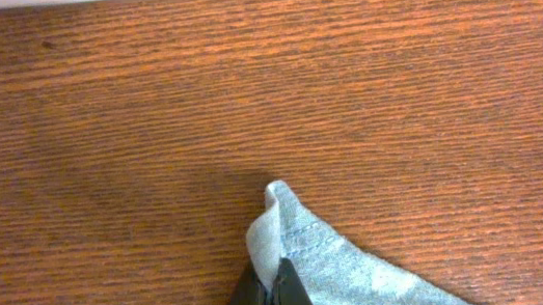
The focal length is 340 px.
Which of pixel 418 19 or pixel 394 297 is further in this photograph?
pixel 418 19

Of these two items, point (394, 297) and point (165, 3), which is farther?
point (165, 3)

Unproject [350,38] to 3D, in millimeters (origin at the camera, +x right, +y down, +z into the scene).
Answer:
(28, -40, 120)

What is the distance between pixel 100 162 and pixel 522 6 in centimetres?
16.0

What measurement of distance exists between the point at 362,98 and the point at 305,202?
4.1 centimetres

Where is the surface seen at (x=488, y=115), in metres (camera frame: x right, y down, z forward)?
(0.075, -0.013, 0.115)

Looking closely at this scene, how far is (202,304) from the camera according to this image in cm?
10.2

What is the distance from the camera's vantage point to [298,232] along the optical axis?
10.4 centimetres

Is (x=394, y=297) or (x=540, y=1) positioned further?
(x=540, y=1)

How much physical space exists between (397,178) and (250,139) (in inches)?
1.96

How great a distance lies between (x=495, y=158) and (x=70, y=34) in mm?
154

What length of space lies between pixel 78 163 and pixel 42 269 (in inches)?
1.37

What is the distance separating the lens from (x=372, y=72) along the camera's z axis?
11.8cm

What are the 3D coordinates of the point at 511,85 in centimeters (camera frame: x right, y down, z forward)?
(8.4, -2.3, 11.7)

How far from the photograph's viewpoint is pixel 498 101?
0.116 metres

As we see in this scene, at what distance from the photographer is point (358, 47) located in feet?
0.391

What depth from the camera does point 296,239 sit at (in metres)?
0.104

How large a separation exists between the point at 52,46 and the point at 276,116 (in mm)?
83

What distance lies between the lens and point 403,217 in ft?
0.353

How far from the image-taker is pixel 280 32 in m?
0.120

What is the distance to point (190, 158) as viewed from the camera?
0.365 feet
